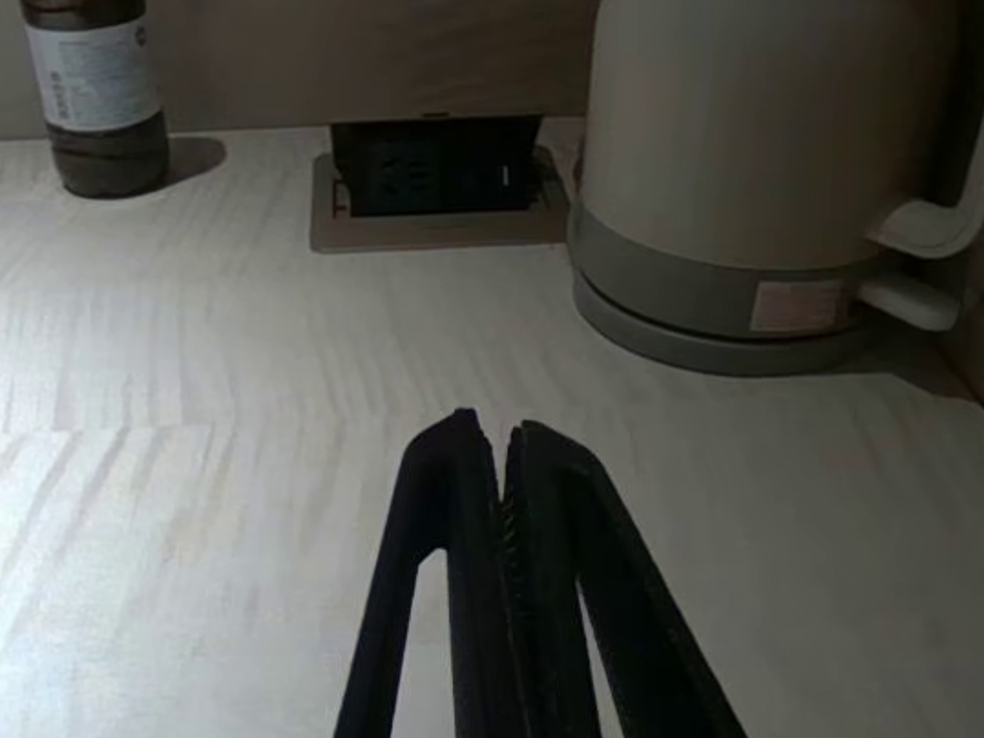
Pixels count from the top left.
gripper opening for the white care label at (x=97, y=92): 5.9 cm
